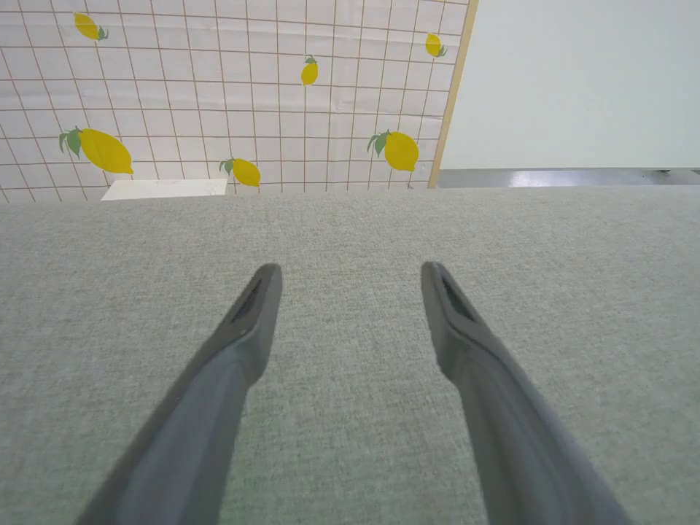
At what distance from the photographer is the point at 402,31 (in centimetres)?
64.2

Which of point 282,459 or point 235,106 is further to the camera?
point 235,106

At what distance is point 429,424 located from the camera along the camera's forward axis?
0.122 meters

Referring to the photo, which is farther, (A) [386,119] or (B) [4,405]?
(A) [386,119]

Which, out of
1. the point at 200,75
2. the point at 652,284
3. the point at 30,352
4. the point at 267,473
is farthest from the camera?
the point at 200,75

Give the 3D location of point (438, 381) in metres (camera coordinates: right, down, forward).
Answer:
(0.032, 0.044, 0.135)

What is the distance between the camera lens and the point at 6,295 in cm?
15.9

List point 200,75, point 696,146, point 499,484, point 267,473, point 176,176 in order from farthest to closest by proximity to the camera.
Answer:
point 696,146, point 176,176, point 200,75, point 267,473, point 499,484

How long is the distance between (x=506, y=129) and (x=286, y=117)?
2.123 ft

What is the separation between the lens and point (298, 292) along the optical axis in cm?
17.1

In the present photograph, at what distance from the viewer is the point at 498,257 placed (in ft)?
0.681

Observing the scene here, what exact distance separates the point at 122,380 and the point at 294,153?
673mm

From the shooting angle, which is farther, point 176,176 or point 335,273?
point 176,176

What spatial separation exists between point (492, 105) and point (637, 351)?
3.107ft

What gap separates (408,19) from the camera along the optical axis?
24.84 inches

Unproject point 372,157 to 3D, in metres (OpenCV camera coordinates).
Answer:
(0.049, -0.232, 0.783)

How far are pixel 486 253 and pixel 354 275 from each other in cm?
8.3

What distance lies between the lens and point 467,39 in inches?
26.61

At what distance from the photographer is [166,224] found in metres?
0.223

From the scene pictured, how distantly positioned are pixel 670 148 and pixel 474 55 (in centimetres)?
83.9

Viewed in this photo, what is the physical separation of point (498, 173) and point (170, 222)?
1060 millimetres

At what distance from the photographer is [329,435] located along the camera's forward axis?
0.116 m

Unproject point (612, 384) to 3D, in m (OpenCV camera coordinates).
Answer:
(0.101, 0.047, 0.140)
